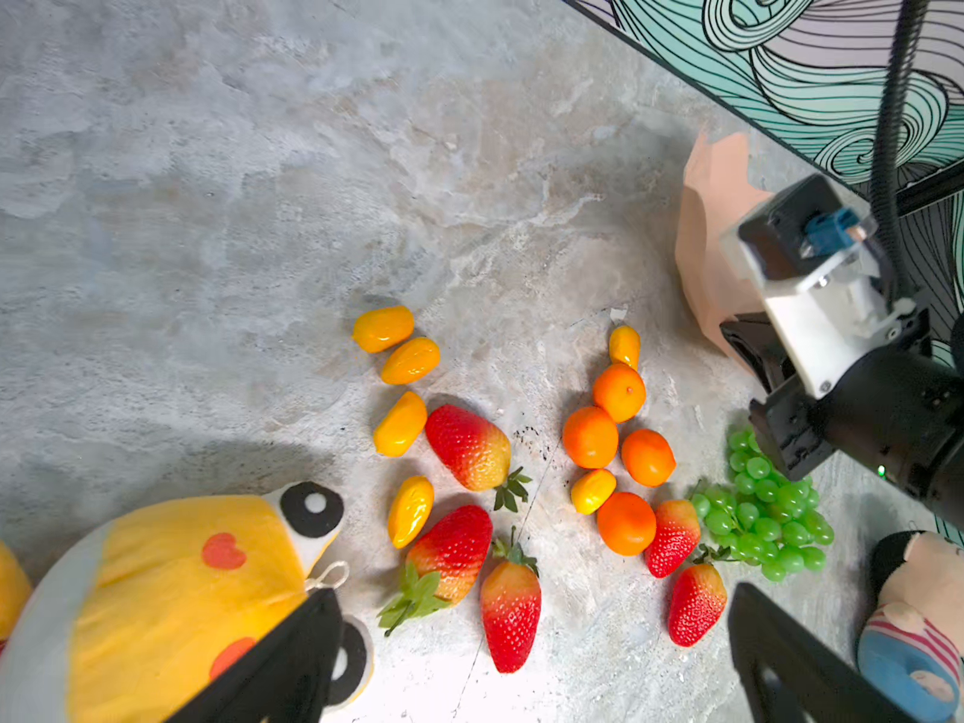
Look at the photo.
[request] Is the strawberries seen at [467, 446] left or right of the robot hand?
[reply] Left.
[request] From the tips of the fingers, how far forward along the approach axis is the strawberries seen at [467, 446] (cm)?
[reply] 14.5 centimeters.
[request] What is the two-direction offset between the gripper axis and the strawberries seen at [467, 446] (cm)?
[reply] 4.0 centimeters left; 6.4 centimeters down.
